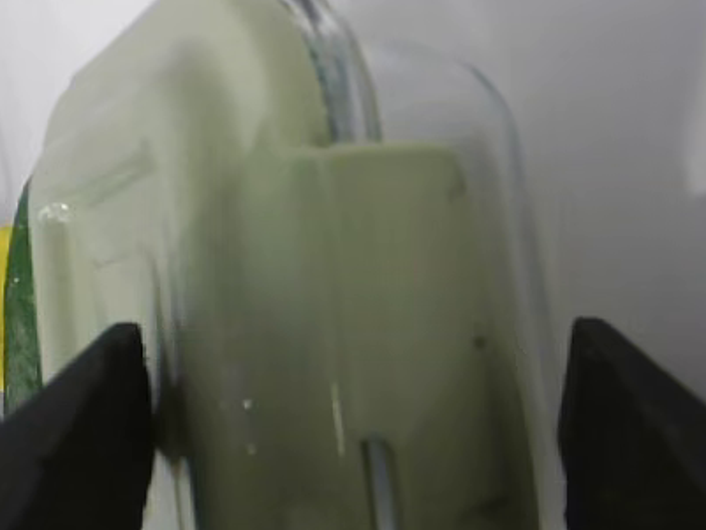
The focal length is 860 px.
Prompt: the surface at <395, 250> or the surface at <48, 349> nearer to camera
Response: surface at <395, 250>

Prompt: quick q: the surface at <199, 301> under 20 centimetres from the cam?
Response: yes

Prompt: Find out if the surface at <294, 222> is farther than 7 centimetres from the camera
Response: yes

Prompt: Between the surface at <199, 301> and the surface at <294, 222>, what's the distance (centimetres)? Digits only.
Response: 2

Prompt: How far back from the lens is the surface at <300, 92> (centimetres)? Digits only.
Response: 10

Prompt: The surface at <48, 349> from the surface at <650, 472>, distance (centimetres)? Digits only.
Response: 11

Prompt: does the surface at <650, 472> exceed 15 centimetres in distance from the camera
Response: no

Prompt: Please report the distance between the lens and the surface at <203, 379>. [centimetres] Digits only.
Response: 11

